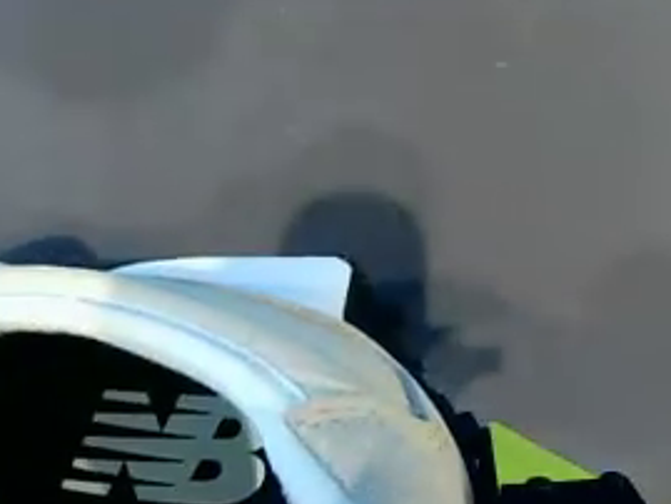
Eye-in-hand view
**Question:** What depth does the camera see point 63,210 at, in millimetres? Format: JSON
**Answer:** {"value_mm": 260}

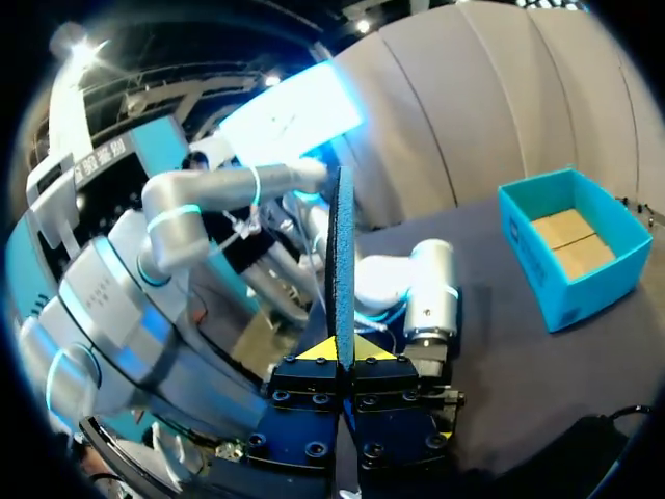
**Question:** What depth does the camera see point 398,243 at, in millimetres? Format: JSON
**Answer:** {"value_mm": 774}

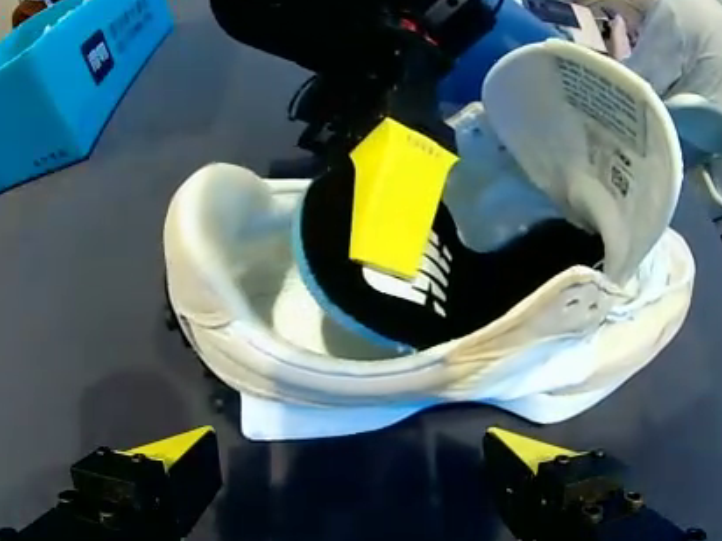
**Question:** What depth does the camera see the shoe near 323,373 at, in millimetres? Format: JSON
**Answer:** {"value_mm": 102}

